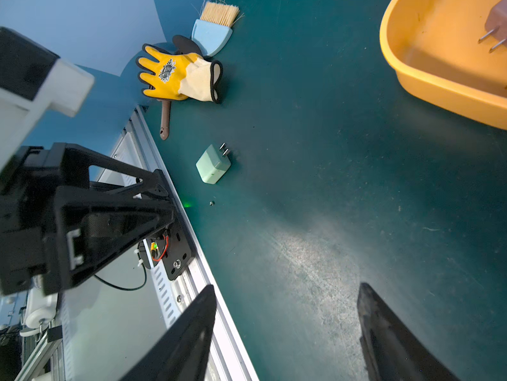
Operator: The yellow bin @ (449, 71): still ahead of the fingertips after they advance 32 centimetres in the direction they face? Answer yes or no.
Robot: no
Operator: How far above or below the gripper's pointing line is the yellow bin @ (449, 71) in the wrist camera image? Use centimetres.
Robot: up: 8.1
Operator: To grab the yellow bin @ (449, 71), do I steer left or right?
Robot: right
